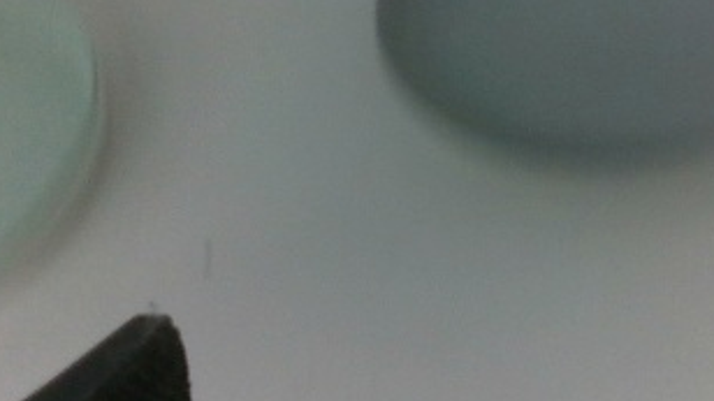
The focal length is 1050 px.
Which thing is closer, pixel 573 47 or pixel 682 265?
pixel 682 265

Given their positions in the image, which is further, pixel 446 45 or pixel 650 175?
pixel 446 45

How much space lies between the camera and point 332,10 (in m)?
0.438

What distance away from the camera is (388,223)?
38.4 cm

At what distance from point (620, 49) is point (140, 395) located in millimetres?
304

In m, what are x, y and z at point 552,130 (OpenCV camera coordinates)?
(0.070, -0.025, 0.371)

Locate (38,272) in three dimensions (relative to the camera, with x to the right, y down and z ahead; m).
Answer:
(-0.122, 0.027, 0.422)

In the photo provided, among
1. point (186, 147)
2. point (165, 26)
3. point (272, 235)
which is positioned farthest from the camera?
point (165, 26)

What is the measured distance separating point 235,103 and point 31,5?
12.4cm

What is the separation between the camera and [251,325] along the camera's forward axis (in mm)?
383

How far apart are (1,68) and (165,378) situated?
39.4cm

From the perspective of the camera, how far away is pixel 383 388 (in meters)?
0.357

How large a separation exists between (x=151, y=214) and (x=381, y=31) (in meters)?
0.114

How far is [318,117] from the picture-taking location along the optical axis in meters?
0.416

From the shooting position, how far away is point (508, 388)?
0.343 meters

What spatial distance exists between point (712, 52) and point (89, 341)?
0.818ft

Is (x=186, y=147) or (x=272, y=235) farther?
(x=186, y=147)

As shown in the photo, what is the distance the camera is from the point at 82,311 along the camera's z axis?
40.7cm

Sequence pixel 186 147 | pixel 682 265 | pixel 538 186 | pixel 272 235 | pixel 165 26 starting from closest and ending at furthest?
pixel 682 265
pixel 538 186
pixel 272 235
pixel 186 147
pixel 165 26

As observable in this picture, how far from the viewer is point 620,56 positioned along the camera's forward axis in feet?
1.230

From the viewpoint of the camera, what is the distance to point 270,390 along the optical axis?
37.0 centimetres

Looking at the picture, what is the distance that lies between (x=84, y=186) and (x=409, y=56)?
14.1 cm

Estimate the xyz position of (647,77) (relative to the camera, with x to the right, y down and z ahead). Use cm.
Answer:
(10.4, -4.4, 36.8)
